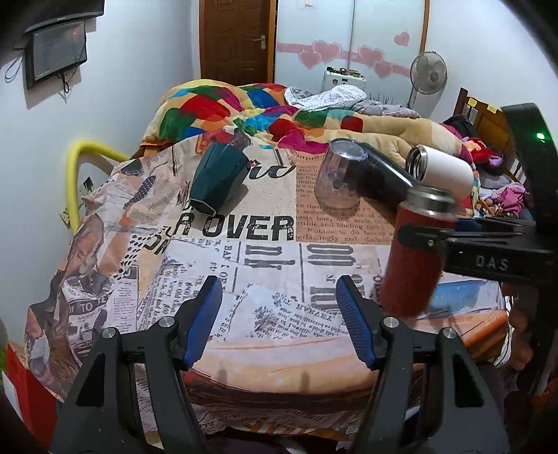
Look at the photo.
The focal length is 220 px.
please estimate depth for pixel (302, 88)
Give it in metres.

Roughly 1.797m

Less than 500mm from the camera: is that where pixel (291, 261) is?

Yes

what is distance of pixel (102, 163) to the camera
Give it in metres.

Roughly 0.958m

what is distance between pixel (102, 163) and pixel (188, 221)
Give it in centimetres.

Roughly 125.7cm

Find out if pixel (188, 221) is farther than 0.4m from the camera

No

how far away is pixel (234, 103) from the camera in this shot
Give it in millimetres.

Roughly 734mm

